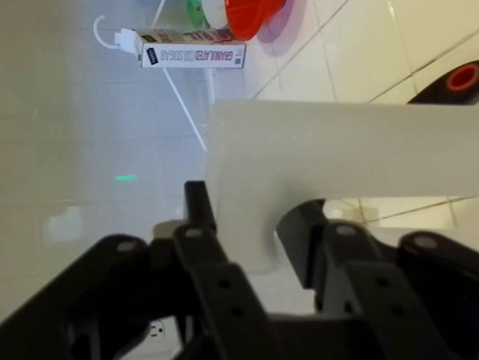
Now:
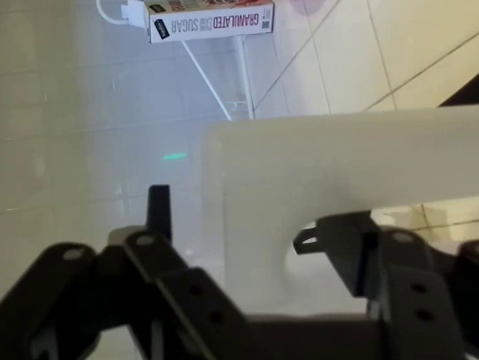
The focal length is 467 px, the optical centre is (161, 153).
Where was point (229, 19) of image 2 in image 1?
[208, 53]
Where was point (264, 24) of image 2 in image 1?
[237, 60]
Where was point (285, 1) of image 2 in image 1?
[256, 43]
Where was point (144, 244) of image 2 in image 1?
on the gripper
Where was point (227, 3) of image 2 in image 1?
[207, 40]
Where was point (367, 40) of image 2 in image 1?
[323, 80]
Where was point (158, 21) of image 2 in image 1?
[149, 50]
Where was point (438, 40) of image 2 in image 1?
[375, 83]
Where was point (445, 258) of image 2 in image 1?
on the gripper
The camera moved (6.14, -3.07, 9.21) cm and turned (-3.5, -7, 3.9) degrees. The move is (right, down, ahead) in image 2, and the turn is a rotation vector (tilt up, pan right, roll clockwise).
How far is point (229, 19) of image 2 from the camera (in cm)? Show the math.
Same point in image 1: (208, 53)
Lens distortion: small
With the camera's turn undone = (208, 53) rotated by (3.5, 7, -3.9) degrees = (260, 15)
Parallax in x = 260 - 229 = 31 px
Pixels from centre = 260 - 161 = 99 px
Depth = (focal length × move right - pixels from centre × move ahead) / parallax = (467 × 6.14 - 99 × 9.21) / 31 = (2867.38 - 911.79) / 31 = 1955.59 / 31 = 63.1 cm
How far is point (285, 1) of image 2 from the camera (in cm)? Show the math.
Same point in image 1: (256, 43)
Lens distortion: small
With the camera's turn undone = (256, 43) rotated by (3.5, 7, -3.9) degrees = (310, 0)
Parallax in x = 310 - 285 = 25 px
Pixels from centre = 310 - 161 = 149 px
Depth = (focal length × move right - pixels from centre × move ahead) / parallax = (467 × 6.14 - 149 × 9.21) / 25 = (2867.38 - 1372.29) / 25 = 1495.09 / 25 = 59.8 cm
